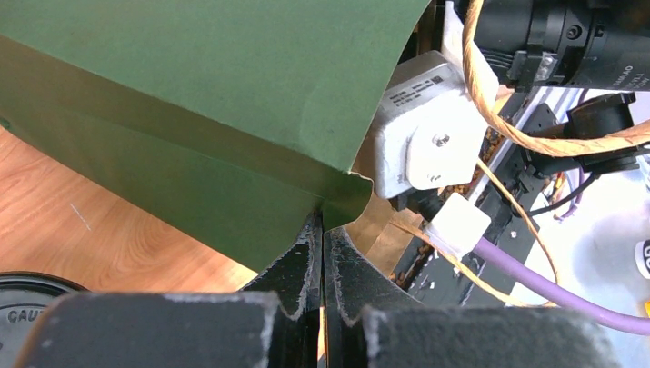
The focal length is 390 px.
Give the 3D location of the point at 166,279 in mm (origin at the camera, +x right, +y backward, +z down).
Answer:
(-118, -293, 71)

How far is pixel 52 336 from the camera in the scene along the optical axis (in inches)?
1.28

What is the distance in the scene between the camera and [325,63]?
0.110 metres

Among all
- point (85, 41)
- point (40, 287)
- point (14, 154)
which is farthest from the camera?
point (14, 154)

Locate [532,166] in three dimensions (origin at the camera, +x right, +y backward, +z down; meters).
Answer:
(0.288, -0.541, -0.024)

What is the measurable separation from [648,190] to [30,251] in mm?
928

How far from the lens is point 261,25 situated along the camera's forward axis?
0.116m

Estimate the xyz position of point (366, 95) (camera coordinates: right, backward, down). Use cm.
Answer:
(1.1, -10.6, -2.4)

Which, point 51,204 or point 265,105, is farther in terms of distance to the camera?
point 51,204

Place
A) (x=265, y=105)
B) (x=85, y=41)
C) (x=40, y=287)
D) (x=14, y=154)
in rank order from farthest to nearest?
(x=14, y=154) → (x=40, y=287) → (x=85, y=41) → (x=265, y=105)

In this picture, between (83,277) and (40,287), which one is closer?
(40,287)

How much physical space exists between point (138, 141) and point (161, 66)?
0.138 feet

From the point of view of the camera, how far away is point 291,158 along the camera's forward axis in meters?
0.113

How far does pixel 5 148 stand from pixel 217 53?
0.759 feet

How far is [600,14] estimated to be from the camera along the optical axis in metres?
0.161

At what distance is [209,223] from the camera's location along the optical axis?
181mm

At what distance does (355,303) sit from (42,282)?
16.2cm

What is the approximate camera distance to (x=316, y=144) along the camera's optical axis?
10.7 centimetres

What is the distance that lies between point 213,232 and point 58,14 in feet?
0.345

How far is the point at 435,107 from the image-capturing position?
128 millimetres

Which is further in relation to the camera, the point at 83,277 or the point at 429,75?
the point at 83,277

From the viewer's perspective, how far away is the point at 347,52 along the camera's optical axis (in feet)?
0.358

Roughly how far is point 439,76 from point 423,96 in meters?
0.011
